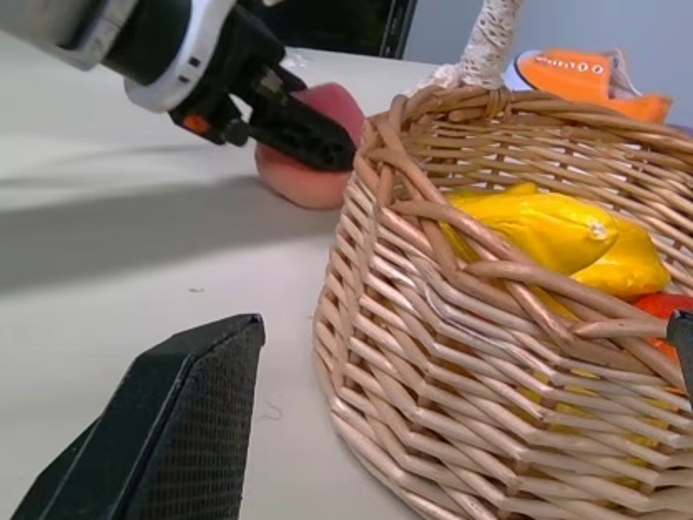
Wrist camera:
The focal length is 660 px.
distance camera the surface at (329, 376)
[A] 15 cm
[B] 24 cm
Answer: B
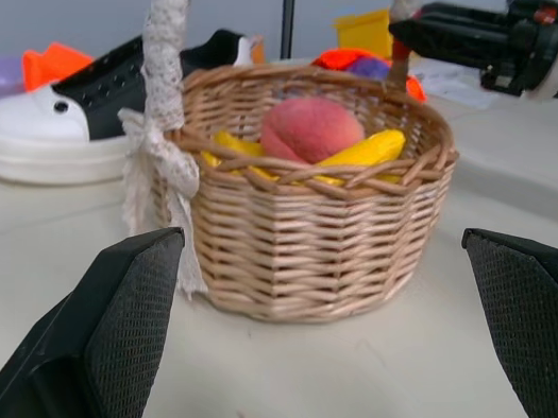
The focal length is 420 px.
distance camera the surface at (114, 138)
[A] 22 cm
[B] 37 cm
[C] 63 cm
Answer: B
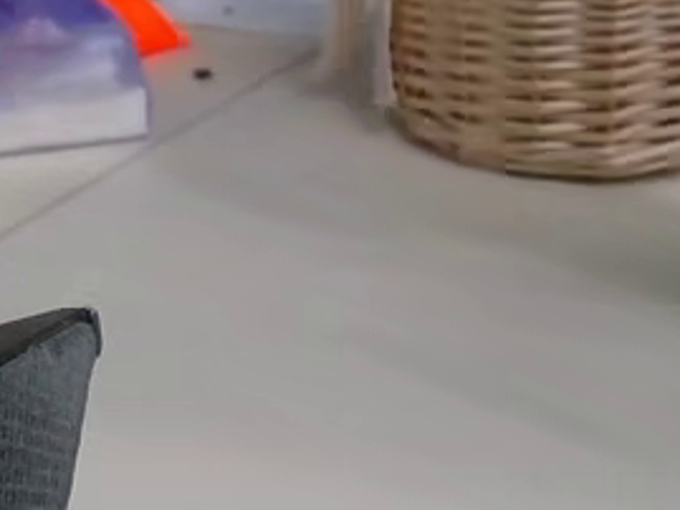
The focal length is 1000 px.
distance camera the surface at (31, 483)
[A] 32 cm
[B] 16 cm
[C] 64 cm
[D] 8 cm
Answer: D
